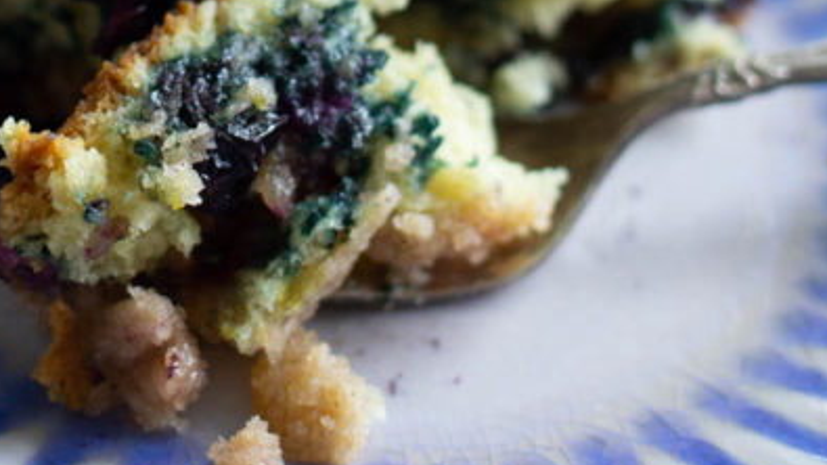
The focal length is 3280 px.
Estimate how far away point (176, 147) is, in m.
0.255
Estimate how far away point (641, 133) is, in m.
0.285
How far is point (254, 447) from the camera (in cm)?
25.1
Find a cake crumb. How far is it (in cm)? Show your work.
Pixel: (122, 357)
Endpoints: (49, 344), (206, 371)
Span in pixels = sqrt((206 - 49)**2 + (371 - 344)**2) = 159 px
Real span ~ 1.2 cm
Distance = focal length * real span / span in pixels = 3280 * 1.2 / 159 = 24.8 cm
